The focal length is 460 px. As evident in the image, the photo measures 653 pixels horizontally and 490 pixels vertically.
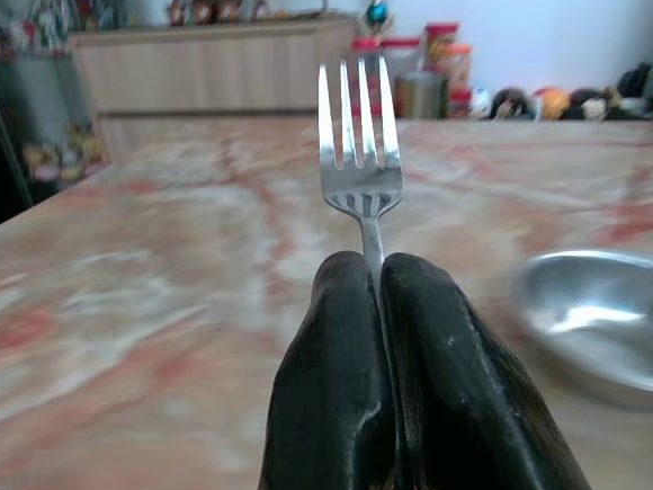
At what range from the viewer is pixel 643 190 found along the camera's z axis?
0.49 m

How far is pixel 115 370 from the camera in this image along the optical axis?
0.908ft

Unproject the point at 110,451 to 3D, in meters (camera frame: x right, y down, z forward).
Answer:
(-0.106, 0.101, 0.225)

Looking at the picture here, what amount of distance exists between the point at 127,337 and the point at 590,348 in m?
0.28

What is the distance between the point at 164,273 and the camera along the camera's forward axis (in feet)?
1.23

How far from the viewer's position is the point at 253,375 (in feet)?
0.87

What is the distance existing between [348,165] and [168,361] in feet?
0.67

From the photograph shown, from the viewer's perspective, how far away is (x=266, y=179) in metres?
0.57

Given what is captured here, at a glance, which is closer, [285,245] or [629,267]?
[629,267]

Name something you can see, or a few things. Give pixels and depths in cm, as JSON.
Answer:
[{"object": "silver metal fork", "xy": [360, 181], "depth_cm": 12.9}]

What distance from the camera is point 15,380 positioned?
273 millimetres

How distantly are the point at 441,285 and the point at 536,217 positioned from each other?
1.333ft

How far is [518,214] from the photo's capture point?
1.468ft

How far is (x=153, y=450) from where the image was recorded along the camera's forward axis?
0.735 feet

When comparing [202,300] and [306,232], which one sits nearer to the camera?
[202,300]

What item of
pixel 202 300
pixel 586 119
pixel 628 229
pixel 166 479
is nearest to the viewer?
pixel 166 479

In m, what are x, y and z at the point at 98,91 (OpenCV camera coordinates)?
(-0.525, -0.353, 1.042)

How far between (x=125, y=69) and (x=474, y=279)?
95.9cm
